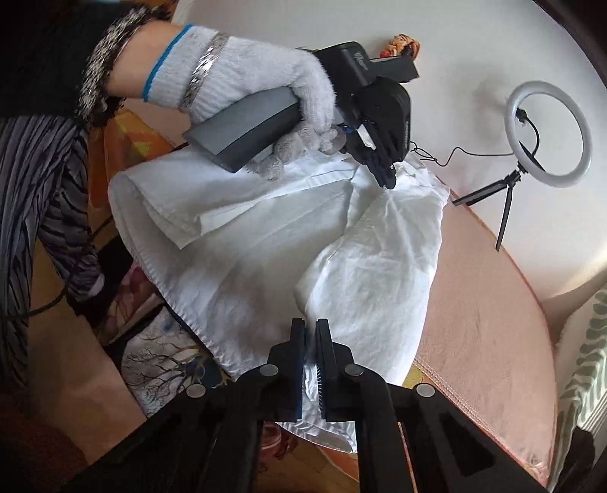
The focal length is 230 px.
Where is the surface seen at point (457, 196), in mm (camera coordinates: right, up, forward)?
(430, 186, 546)

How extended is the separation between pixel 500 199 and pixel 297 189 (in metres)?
0.629

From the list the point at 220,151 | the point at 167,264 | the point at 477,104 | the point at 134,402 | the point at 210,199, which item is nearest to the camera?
the point at 220,151

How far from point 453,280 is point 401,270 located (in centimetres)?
13.2

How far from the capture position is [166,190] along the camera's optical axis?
0.492ft

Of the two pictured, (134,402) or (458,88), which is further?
(458,88)

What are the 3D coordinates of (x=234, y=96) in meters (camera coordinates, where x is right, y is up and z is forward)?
(-0.039, 0.089, 0.099)

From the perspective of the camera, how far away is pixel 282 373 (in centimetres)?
7.6

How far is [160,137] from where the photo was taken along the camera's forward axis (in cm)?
20.7

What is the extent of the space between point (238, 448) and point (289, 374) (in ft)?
0.118

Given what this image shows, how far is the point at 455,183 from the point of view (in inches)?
21.52

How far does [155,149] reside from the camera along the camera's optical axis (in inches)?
7.68

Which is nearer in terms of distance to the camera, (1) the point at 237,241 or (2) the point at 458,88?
(1) the point at 237,241

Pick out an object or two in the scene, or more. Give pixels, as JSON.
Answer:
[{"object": "shirt", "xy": [265, 258]}]

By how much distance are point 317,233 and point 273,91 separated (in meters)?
0.106

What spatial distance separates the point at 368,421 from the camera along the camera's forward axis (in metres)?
0.051

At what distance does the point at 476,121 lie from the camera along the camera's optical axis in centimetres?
41.6

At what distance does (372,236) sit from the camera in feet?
0.591
